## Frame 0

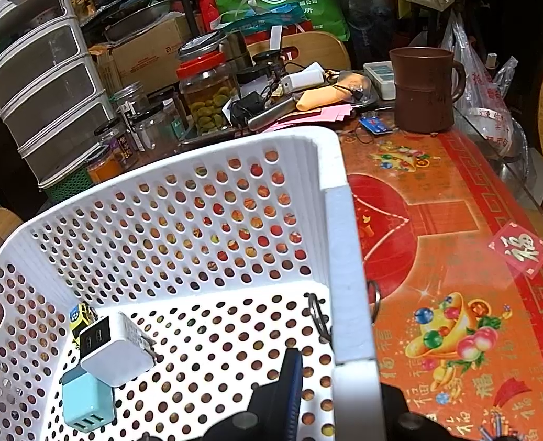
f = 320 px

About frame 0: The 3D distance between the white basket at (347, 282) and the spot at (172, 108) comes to 55 cm.
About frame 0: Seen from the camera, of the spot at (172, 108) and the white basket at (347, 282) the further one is the spot at (172, 108).
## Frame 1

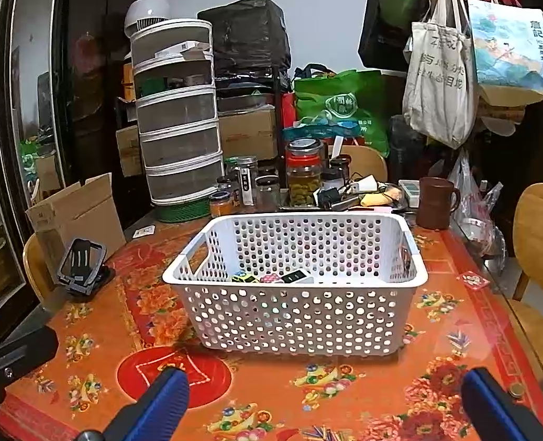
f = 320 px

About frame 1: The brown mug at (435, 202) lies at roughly 69 cm from the camera.
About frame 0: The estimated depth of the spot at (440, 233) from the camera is 25 cm.
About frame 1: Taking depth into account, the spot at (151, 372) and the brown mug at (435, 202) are 68 cm apart.
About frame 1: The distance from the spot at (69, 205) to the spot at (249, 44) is 95 cm.
